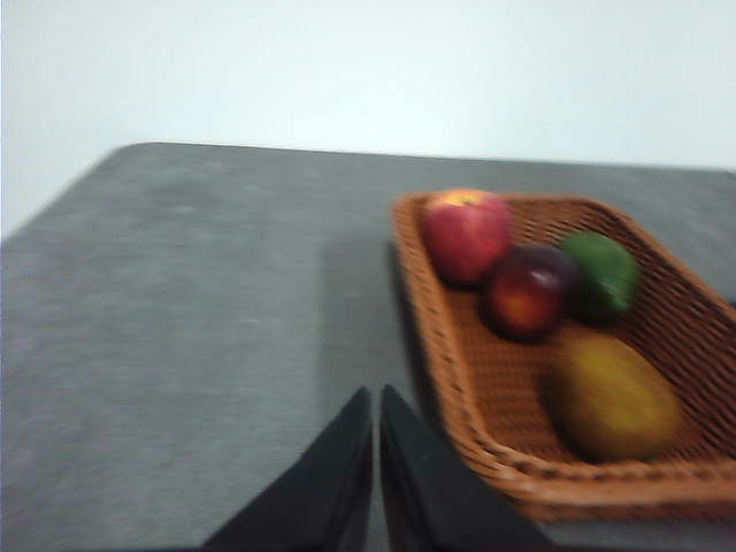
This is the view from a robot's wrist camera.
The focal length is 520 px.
If I'm looking through this camera, how far away is the dark purple-red fruit @ (529, 291)?

Maybe 33.3 centimetres.

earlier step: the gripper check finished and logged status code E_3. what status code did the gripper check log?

status code E_3

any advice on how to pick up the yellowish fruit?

grip it gently around its sides so it doesn't get squashed or slip.

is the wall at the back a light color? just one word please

yes

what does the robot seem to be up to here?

probably sorting or picking produce

